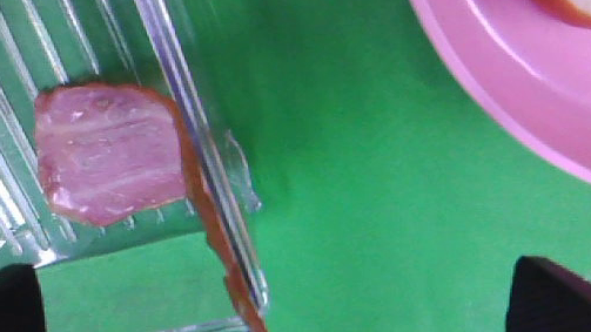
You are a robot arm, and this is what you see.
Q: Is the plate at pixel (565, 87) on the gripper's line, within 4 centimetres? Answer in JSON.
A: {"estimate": false}
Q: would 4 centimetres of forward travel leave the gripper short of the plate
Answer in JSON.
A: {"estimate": true}
